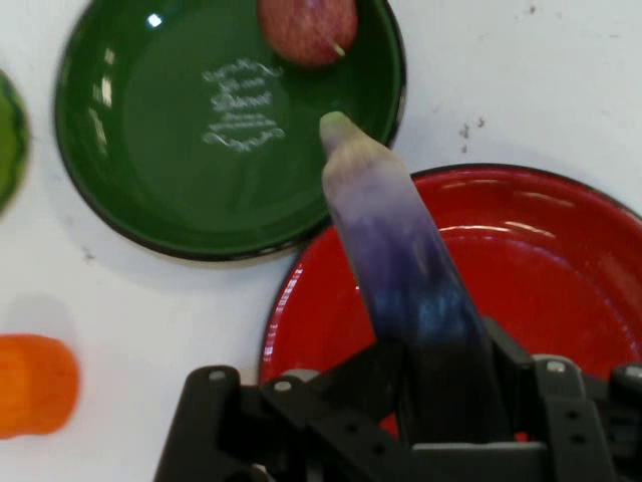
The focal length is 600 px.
<question>what is distance of the surface at (340,434) to the camera
I need it in millimeters. Leave out the unit.</question>
<answer>106</answer>
<question>what depth is the eggplant seen at (402,272) at
I need it in millimeters. Leave out the unit.</question>
<answer>172</answer>
<question>How far from the fruit seen at (306,28) is the surface at (576,30) in millimeters? Leave out the unit.</question>
<answer>176</answer>
<question>Point to a green plate, then give the depth in millimeters.</question>
<answer>(201,182), 398 millimeters</answer>
